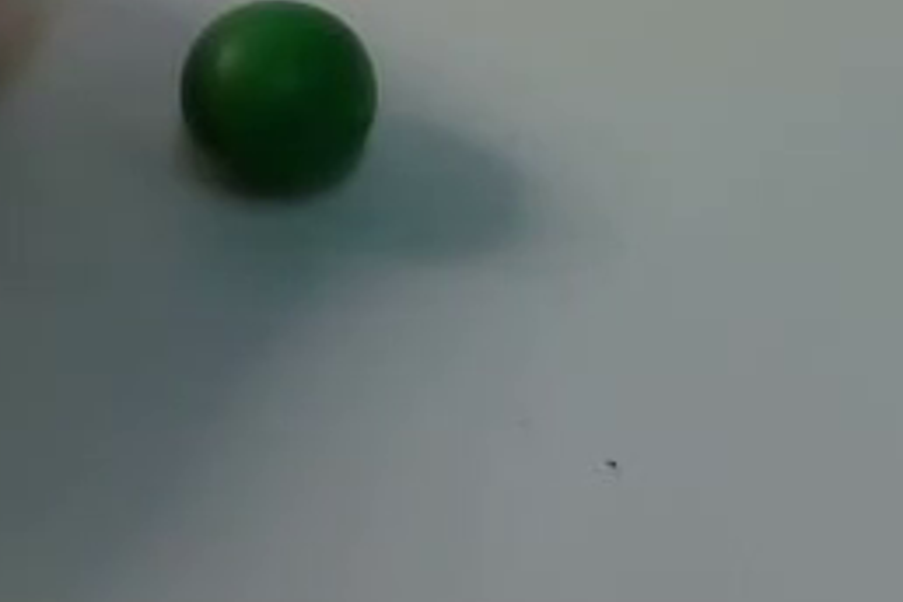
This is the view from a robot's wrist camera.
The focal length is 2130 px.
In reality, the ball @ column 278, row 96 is 1.7 inches wide.
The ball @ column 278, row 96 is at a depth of 18.9 inches.
